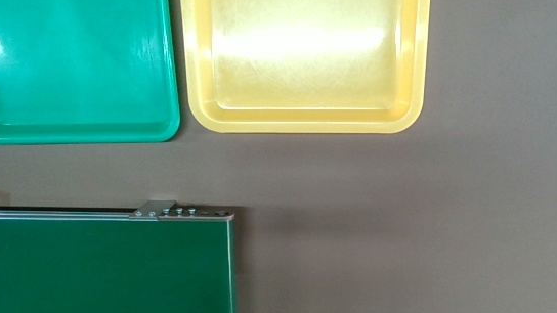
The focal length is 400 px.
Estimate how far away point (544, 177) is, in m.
0.501
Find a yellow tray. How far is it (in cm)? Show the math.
Position in the image: (304, 37)
Endpoints: (184, 39), (426, 39)
Size in the image = 426 − 184 = 242 px
True size ≈ 26.4 cm
Distance from the camera = focal length × true size / size in the image = 400 × 26.4 / 242 = 43.6 cm
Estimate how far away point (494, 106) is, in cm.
47.8
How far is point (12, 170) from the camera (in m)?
0.489
